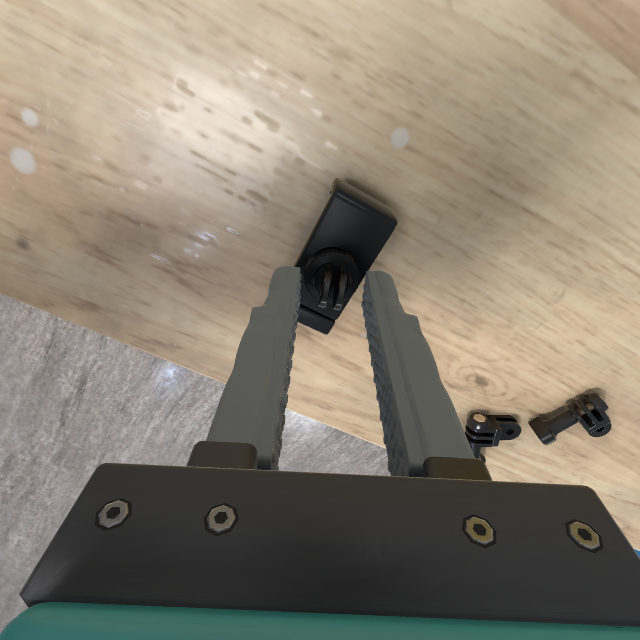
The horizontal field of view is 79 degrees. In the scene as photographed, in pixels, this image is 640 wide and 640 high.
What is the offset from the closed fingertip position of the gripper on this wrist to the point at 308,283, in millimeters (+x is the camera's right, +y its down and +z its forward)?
(-10, -2, 5)

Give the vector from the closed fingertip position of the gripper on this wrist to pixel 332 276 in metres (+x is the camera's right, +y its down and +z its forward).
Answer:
(0.000, -0.004, 0.001)

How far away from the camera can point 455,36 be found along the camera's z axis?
0.518 ft

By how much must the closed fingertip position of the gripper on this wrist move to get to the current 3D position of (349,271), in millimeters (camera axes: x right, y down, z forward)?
(8, -7, 2)

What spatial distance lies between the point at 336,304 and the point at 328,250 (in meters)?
0.027

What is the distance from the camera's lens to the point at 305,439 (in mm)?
1524

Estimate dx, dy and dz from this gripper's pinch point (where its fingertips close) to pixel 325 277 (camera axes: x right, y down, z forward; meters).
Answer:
(-0.003, -0.003, -0.012)

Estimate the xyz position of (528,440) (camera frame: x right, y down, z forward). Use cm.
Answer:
(14.9, 8.6, 27.4)

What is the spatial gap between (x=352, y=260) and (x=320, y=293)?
21 millimetres

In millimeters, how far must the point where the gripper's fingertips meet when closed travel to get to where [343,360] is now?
85

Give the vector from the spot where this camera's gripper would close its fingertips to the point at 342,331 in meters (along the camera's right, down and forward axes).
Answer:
(0.008, 0.022, 0.063)

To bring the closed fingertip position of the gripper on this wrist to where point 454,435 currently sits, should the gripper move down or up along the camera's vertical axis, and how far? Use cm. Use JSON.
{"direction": "down", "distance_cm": 4.0}

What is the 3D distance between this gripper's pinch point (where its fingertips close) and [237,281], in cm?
7.0

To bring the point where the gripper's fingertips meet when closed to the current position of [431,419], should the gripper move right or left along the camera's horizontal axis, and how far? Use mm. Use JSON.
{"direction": "right", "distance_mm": 20}

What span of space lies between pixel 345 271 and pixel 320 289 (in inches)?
0.54

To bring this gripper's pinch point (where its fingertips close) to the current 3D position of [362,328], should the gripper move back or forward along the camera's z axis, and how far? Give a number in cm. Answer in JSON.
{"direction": "forward", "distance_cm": 6.2}

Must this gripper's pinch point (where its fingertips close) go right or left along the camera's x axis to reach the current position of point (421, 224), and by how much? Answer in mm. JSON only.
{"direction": "right", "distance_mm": 47}

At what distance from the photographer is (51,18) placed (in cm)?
15.7

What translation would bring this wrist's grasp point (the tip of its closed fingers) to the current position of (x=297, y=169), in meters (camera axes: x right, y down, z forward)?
(-0.016, -0.058, 0.017)

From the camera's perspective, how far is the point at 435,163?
18.2 centimetres
